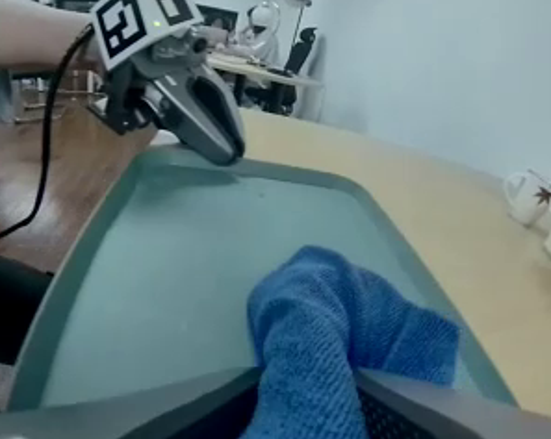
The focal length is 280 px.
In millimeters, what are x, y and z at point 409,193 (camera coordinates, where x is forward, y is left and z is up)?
(377, -193, 39)

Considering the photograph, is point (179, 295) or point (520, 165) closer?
point (179, 295)

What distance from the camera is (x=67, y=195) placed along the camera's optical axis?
1345 mm

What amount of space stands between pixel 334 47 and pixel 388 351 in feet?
9.080

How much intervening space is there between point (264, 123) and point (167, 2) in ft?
0.971

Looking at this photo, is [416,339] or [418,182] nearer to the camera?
[416,339]

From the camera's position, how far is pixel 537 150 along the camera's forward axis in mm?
656

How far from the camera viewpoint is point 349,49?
2030 millimetres

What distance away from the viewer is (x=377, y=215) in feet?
0.879

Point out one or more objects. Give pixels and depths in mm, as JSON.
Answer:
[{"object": "cloth", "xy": [342, 325], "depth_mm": 109}, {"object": "tray", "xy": [186, 250], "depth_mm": 185}]

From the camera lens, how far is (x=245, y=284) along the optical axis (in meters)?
0.172

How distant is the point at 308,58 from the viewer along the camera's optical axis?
113.32 inches

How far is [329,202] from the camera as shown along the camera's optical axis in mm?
286

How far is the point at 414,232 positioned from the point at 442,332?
19.7 cm

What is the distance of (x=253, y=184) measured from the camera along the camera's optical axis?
0.283 meters

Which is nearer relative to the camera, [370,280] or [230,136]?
[370,280]

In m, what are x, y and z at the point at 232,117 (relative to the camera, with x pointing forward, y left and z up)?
(0.278, 0.044, 0.104)

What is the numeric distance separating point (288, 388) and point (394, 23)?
2.057 m
